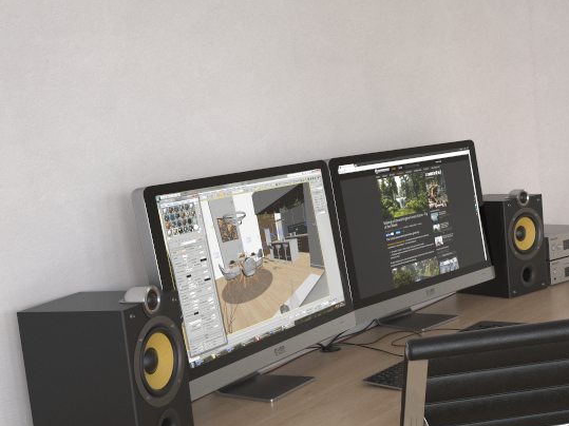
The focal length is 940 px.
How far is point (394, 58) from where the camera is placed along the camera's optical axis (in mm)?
2973

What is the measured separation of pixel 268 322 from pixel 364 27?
3.50 feet

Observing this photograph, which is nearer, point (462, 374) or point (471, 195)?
point (462, 374)

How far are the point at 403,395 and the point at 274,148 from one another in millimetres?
1012

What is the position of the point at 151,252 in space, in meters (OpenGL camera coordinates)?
(-0.27, -0.08, -1.96)

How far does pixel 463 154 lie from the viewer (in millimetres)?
2998

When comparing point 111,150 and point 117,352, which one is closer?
point 117,352

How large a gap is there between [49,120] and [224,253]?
0.47 metres

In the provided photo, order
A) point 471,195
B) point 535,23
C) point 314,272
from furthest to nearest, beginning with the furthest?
point 535,23 → point 471,195 → point 314,272

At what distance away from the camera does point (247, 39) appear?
2.45 m

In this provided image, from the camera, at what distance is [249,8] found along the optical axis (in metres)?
2.46

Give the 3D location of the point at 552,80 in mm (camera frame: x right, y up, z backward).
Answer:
(1068, 527, -3709)

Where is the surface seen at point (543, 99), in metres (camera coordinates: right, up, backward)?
(1.04, 0.46, -3.75)

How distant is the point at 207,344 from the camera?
2043 millimetres

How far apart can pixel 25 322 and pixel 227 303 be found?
0.47 m

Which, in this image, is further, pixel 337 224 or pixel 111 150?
pixel 337 224

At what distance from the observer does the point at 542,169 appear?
3785 millimetres

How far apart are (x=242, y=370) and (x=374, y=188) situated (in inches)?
30.5

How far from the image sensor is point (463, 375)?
66.3 inches

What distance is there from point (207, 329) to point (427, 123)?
4.48 ft

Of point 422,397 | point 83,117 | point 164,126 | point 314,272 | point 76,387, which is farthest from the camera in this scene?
point 314,272

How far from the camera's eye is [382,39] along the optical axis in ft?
9.60

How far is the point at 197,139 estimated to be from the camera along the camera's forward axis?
7.55 feet
